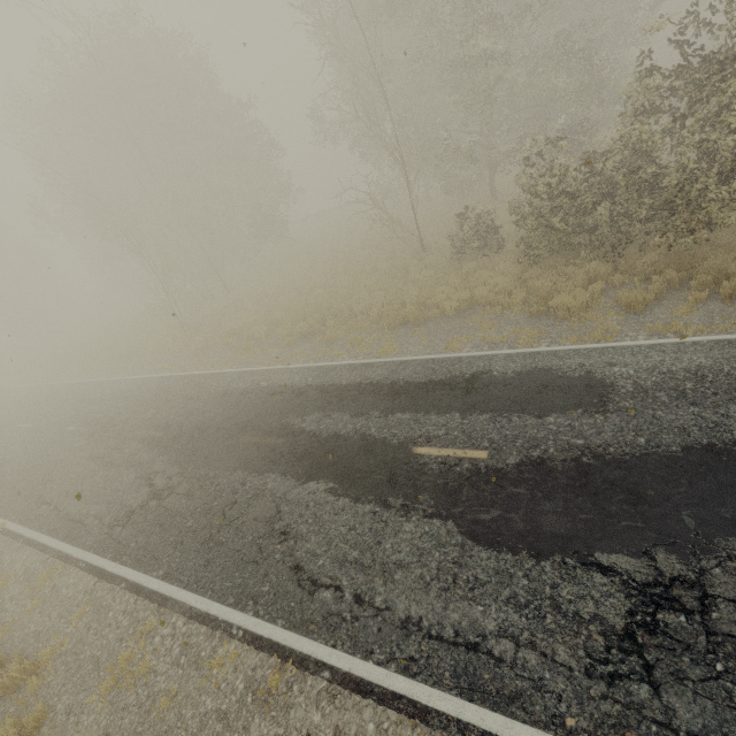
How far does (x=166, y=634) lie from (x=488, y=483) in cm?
603

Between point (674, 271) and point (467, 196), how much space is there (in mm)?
19234

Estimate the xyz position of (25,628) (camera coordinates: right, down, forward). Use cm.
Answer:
(-687, 523, 739)

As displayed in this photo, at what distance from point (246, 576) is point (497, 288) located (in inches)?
431

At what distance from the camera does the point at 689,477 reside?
5.25 meters

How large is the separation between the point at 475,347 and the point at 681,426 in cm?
505

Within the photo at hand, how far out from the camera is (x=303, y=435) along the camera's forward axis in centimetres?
916

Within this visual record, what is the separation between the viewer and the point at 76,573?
8148mm

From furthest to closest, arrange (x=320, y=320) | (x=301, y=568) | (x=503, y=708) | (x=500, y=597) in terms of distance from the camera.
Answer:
1. (x=320, y=320)
2. (x=301, y=568)
3. (x=500, y=597)
4. (x=503, y=708)

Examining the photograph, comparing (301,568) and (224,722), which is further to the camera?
(301,568)

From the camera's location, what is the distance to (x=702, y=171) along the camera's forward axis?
9180 millimetres

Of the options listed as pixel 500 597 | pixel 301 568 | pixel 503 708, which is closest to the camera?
pixel 503 708

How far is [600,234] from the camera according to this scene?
476 inches

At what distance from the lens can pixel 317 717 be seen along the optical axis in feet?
15.2

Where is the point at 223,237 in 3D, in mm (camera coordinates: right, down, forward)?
(-8959, -8102, 22844)

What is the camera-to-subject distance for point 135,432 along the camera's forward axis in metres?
12.4

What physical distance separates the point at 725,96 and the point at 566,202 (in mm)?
4182

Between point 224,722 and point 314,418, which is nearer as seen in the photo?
point 224,722

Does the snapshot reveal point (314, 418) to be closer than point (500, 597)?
No

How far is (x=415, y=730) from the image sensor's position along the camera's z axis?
4.20m

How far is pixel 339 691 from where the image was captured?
4.74 m

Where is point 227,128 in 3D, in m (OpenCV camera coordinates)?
(-9.66, -16.44, 25.23)

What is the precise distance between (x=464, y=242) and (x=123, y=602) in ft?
52.2
